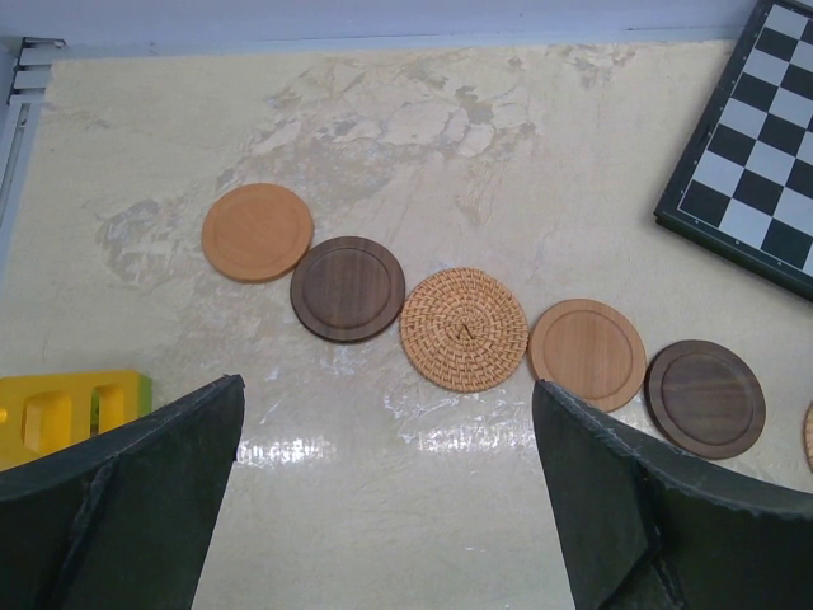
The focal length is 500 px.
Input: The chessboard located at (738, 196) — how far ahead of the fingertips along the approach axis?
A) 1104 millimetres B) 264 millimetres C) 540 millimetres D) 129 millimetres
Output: B)
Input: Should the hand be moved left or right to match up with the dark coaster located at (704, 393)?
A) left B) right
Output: B)
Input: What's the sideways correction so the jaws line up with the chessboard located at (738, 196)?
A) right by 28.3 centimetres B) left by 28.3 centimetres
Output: A)
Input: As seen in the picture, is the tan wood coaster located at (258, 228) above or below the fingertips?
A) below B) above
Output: B)
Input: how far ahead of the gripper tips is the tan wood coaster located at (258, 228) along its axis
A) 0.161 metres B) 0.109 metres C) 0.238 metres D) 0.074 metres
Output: C)
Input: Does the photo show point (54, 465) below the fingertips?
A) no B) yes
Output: B)
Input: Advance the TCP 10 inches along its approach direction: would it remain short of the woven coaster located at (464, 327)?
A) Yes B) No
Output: B)
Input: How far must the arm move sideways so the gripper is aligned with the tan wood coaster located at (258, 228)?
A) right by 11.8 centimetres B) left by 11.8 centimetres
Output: B)
